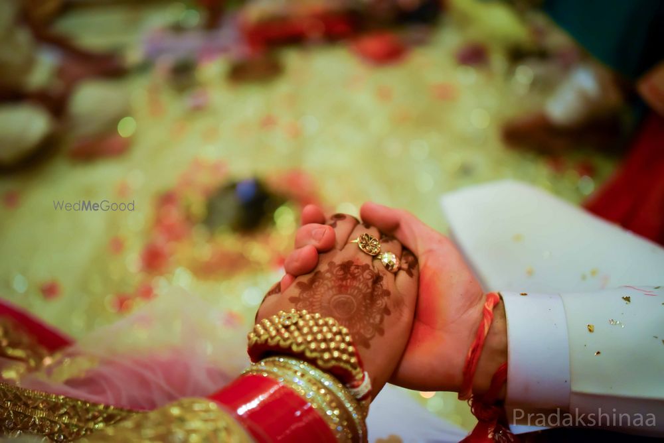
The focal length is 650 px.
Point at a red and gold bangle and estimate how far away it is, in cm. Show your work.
Position in the image: (311, 346)
Edges: (257, 323), (370, 380)
Apparent span = √((370 − 257)² + (380 − 323)²) = 127 px
Real span ≈ 7.1 cm
Distance from the camera = focal length × real span / apparent span = 650 × 7.1 / 127 = 36.3 cm
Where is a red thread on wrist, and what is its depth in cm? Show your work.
Position in the image: (477, 347)
Edges: (461, 398), (493, 292)
Apparent span = √((493 − 461)² + (398 − 292)²) = 111 px
Real span ≈ 6.8 cm
Distance from the camera = focal length × real span / apparent span = 650 × 6.8 / 111 = 39.8 cm
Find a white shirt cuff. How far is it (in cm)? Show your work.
Position in the image: (536, 351)
Edges: (532, 293), (540, 410)
Apparent span = √((540 − 532)² + (410 − 293)²) = 117 px
Real span ≈ 6.9 cm
Distance from the camera = focal length × real span / apparent span = 650 × 6.9 / 117 = 38.3 cm
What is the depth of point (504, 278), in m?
0.483
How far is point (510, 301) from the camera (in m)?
0.398
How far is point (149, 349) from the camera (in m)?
0.495
